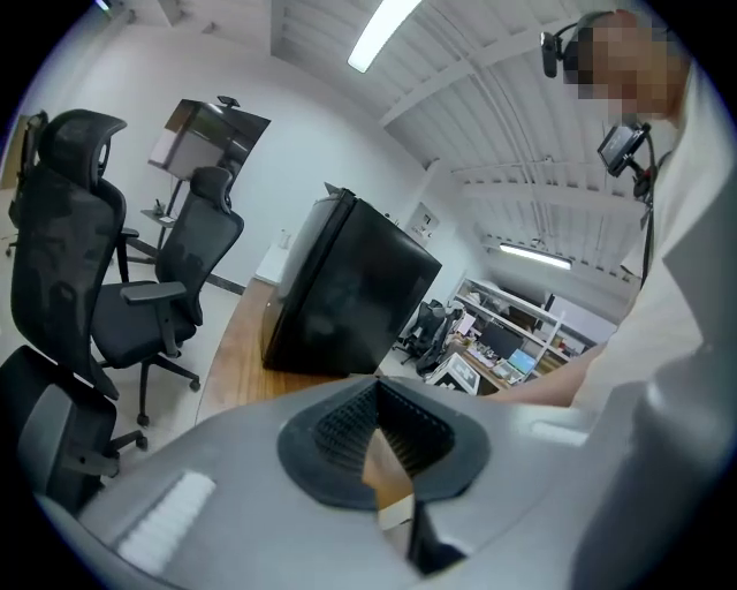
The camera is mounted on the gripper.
- quick q: the spot at pixel (441, 252) under 1 m from the cam?
= No.
- Which is closer to the camera if you compare the spot at pixel (417, 153) and the spot at pixel (347, 360)?
= spot at pixel (347, 360)
- Which is closer to the camera if you compare the spot at pixel (521, 318) and the spot at pixel (443, 171)?
= spot at pixel (443, 171)
- quick q: the spot at pixel (212, 345) farther from cam than the spot at pixel (446, 282)?
= No.
